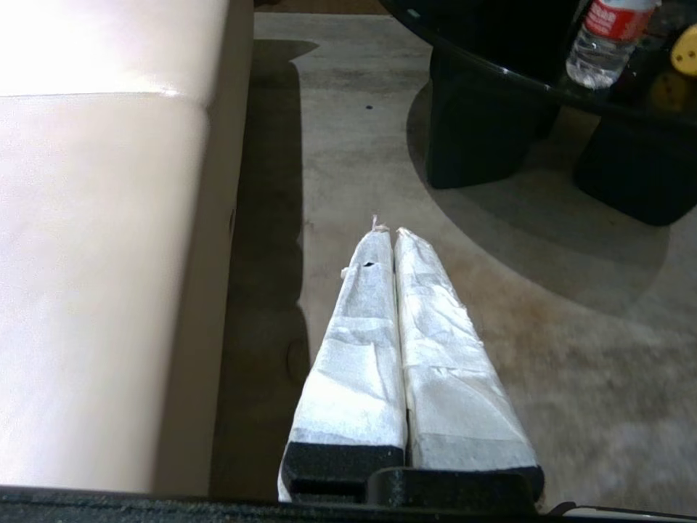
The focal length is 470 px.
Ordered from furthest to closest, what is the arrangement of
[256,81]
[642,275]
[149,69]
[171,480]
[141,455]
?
[256,81], [642,275], [149,69], [171,480], [141,455]

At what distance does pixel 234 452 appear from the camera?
706 millimetres

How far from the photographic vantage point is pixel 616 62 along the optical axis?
1.873ft

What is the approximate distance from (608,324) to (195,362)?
30.74 inches

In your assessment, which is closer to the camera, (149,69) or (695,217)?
(149,69)

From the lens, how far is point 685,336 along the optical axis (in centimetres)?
87.7

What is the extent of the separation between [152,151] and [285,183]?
2.007 ft

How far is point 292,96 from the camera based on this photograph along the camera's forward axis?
4.326 ft

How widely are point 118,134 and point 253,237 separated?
493 millimetres

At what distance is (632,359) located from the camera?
0.84 metres

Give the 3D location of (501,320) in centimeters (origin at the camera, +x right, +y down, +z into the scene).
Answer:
(28.4, 11.1, 87.9)

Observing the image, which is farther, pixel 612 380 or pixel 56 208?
pixel 612 380

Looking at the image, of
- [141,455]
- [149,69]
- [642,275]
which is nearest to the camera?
[141,455]

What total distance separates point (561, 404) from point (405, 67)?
1.08 metres

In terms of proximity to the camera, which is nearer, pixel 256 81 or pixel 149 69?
pixel 149 69

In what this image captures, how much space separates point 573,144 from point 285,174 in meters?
0.76

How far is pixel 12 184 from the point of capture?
16.83 inches

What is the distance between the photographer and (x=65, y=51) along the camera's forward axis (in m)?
0.59

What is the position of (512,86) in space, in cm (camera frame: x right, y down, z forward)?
(21.2, -22.7, 61.3)

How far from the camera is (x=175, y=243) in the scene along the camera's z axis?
404 mm

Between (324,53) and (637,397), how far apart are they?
1255 mm

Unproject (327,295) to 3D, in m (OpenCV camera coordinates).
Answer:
(-0.040, 0.065, 0.895)

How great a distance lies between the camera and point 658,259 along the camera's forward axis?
998 millimetres
